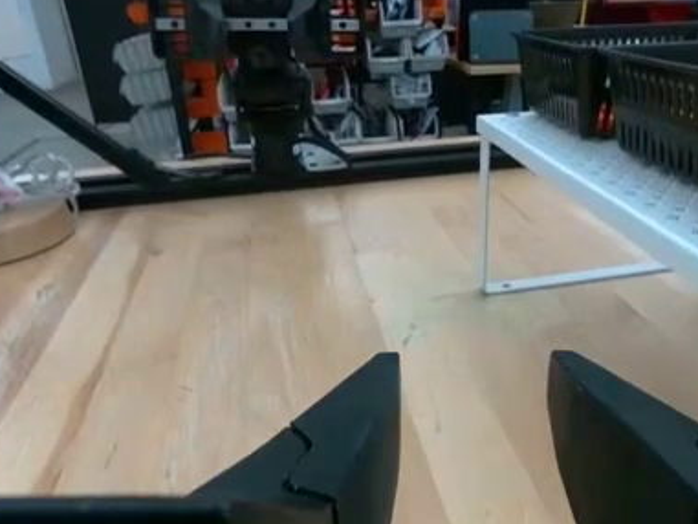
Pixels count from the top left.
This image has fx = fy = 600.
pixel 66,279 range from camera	0.553 metres
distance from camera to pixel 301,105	0.706 metres
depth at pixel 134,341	0.446 metres
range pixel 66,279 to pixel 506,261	0.391 metres
